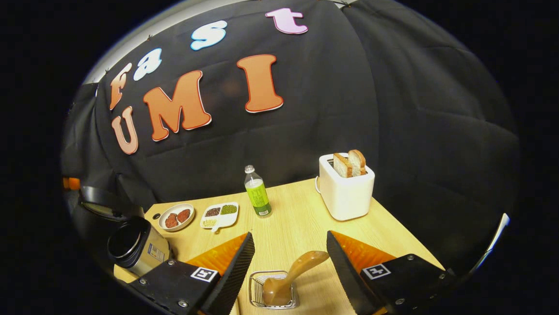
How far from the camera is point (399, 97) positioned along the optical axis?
1.572 ft

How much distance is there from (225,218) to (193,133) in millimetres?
433

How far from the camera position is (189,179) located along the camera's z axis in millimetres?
690

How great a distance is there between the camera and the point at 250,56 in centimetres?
52.2

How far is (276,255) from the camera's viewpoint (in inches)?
12.68

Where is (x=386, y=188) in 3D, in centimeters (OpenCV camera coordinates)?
(56.5, 17.8, 66.6)

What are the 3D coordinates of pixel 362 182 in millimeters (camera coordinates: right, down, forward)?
(204, 69, 338)

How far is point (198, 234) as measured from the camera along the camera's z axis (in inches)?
17.41

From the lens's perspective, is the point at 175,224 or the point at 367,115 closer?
the point at 175,224

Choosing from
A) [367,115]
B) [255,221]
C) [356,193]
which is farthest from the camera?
[367,115]

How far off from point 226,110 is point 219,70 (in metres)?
0.21

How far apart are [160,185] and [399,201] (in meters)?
1.29

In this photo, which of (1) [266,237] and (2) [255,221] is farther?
(2) [255,221]

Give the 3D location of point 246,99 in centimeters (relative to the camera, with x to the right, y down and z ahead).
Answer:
(-13.8, -27.4, 59.2)

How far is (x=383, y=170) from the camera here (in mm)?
676

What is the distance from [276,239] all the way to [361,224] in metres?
0.25

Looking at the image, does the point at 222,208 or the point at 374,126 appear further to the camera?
the point at 374,126

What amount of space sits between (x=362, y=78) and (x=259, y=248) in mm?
883

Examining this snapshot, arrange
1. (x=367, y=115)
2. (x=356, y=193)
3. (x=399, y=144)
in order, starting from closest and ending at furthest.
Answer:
(x=356, y=193), (x=399, y=144), (x=367, y=115)

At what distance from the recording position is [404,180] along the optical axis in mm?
545

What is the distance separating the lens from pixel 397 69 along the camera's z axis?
1.376ft

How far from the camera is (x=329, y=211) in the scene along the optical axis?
1.408ft

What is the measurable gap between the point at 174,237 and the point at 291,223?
0.47 meters
